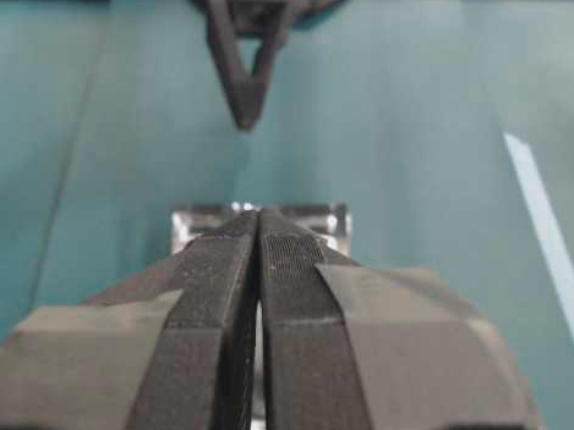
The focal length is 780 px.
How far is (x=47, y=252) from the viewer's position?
509 millimetres

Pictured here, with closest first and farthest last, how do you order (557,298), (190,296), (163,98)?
(190,296)
(557,298)
(163,98)

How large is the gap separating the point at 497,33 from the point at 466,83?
0.092 meters

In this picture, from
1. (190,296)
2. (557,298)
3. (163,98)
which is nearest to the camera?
(190,296)

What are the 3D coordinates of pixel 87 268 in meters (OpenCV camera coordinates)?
(-0.128, 0.034, 0.500)

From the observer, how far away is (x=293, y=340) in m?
0.084

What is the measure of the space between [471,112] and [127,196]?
281mm

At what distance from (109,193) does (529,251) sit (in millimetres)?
291

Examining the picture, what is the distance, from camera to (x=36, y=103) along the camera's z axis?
0.628 meters

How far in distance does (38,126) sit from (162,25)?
0.171 m

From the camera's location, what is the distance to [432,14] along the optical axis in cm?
73.8

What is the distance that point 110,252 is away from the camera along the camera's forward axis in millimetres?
510

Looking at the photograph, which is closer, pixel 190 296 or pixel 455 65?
pixel 190 296

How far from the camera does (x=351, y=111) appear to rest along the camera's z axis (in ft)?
2.048

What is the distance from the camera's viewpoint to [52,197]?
1.798 feet

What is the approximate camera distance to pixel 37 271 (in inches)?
19.68

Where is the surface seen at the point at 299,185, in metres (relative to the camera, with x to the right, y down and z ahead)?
(0.009, -0.022, 0.561)

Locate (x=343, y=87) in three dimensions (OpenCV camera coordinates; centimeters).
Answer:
(4.7, -10.7, 64.9)

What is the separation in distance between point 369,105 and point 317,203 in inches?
4.88

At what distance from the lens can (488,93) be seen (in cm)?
64.7

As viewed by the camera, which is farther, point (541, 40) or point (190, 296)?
point (541, 40)

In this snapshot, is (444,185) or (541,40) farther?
(541,40)

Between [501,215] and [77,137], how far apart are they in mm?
319
